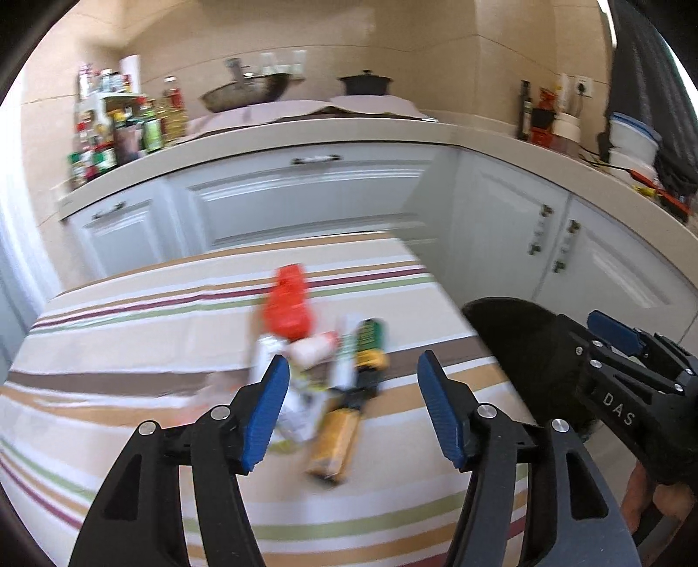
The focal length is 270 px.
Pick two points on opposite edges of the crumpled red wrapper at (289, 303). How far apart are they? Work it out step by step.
Physical size: about 4.6 cm
Endpoints: (261, 310), (308, 299)
Size in pixels = sqrt((308 - 261)^2 + (310 - 299)^2) = 48 px
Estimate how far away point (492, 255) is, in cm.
64.5
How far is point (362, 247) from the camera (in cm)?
39.3
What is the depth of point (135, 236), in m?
0.544
